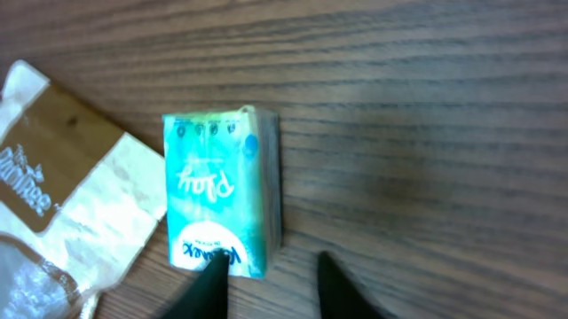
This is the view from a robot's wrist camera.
Looking at this photo, would you say the surface at (353, 136) is nearer to the camera than the surface at (101, 119)?
yes
Estimate the real-world distance between the surface at (244, 88) and the surface at (101, 119). No need to be exact. Write numbers in words.
nine centimetres
What's the z-distance of the surface at (305, 185) from the camera? No need to be exact. Write numbers in words.
fourteen centimetres
Does the surface at (388, 274) appear deeper in the image than the surface at (68, 305)?
no
Quick sanity check: the surface at (244, 88) more than 33 centimetres out from the camera?
no
does the surface at (374, 157) sit further than 20 centimetres away from the lens
no
